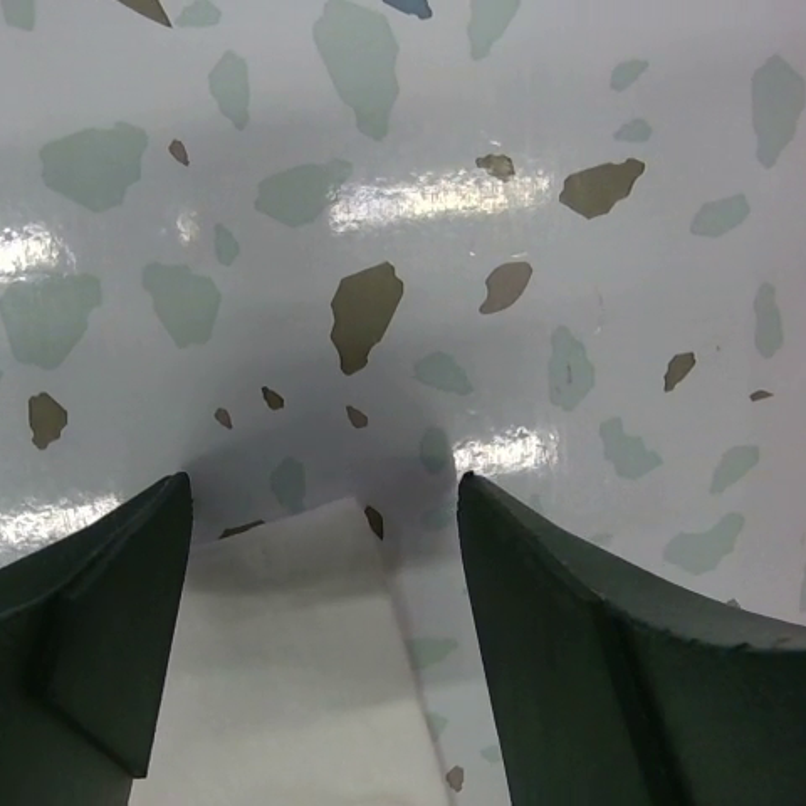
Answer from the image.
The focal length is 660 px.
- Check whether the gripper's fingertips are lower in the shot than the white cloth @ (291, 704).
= no
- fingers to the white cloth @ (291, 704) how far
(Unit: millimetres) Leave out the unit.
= 61
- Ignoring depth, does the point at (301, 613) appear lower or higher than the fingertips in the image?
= lower
